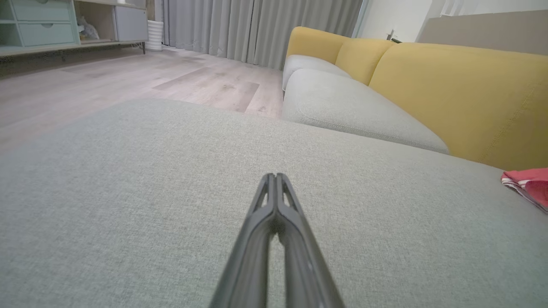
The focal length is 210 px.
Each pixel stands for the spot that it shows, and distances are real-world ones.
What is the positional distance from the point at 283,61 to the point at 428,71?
9.177 ft

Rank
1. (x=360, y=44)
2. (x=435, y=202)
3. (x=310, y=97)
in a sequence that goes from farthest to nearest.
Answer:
(x=360, y=44), (x=310, y=97), (x=435, y=202)

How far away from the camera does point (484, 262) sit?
209 mm

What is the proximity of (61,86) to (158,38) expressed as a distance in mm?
1877

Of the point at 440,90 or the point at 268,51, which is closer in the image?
the point at 440,90

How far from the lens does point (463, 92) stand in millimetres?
733

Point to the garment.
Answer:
(528, 186)

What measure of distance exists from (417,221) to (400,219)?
0.071 ft

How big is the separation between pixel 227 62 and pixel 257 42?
665 mm

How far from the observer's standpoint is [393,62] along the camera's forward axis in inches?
50.28

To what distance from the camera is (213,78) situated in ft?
6.909

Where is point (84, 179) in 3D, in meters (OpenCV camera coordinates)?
(-0.192, 0.017, 0.205)

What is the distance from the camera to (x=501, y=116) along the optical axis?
597mm

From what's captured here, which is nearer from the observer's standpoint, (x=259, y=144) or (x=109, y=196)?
(x=109, y=196)

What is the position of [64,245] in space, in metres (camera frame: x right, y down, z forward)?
(-0.159, 0.063, 0.150)

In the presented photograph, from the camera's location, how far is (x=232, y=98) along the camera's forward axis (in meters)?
1.690

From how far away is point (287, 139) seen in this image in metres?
0.355

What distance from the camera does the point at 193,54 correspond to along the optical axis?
3129mm
